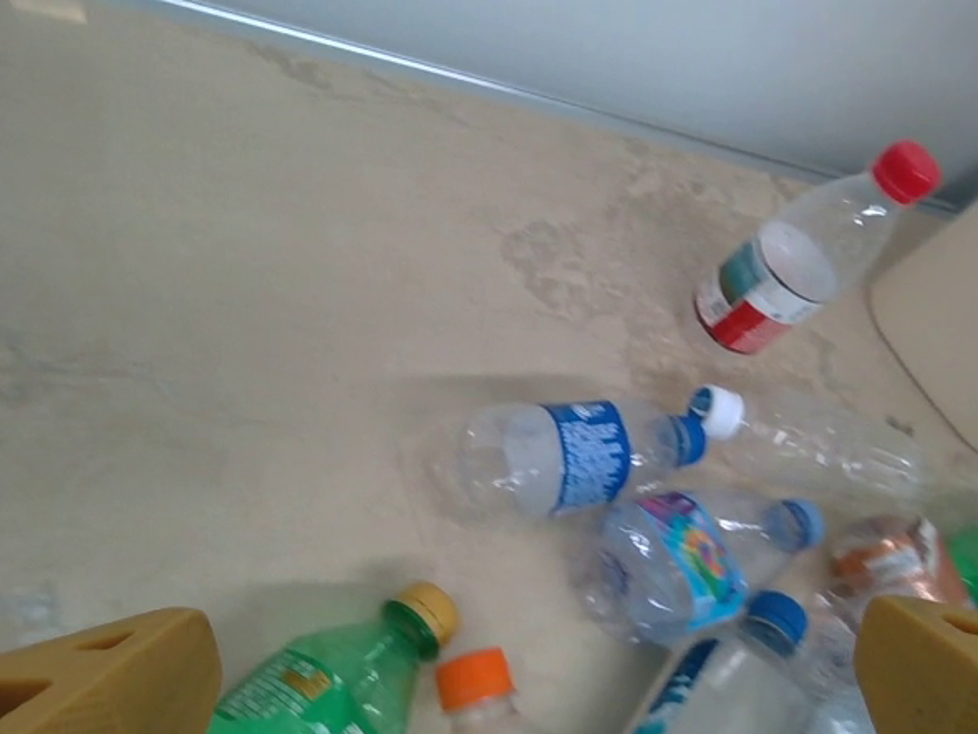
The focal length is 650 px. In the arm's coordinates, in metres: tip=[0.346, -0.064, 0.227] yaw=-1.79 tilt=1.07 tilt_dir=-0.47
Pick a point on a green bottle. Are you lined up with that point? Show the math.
Green bottle: at (315, 721)
Spot straight below the gripper: (334, 719)
Offset right in the image ~ -0.007 m
Offset up in the image ~ -0.001 m
Image right, in the arm's axes = (cos(yaw), sin(yaw)) = (cos(-1.79), sin(-1.79)) = (-0.217, -0.976)
Image up, in the arm's axes = (-sin(yaw), cos(yaw)) = (0.976, -0.217)
Move = offset right * image right + offset up * image up = -0.007 * (-0.217, -0.976) + (-0.001) * (0.976, -0.217) = (0.001, 0.007) m
Goal = tip + move = (0.346, -0.064) + (0.001, 0.007) = (0.347, -0.057) m
Length of the move = sqrt(0.001**2 + 0.007**2) = 0.007 m
Lined up (within 0.02 m)? 0.007 < 0.02, so yes
